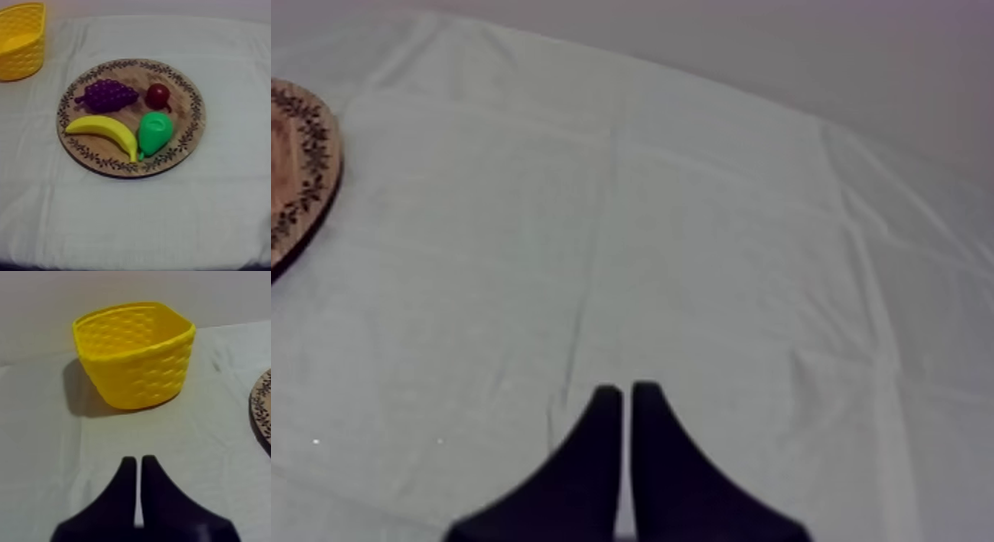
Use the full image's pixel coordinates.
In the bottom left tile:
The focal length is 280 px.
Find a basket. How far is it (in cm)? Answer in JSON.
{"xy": [141, 375], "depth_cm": 40.8}
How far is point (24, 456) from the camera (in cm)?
41.6
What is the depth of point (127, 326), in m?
0.591
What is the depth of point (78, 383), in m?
0.561
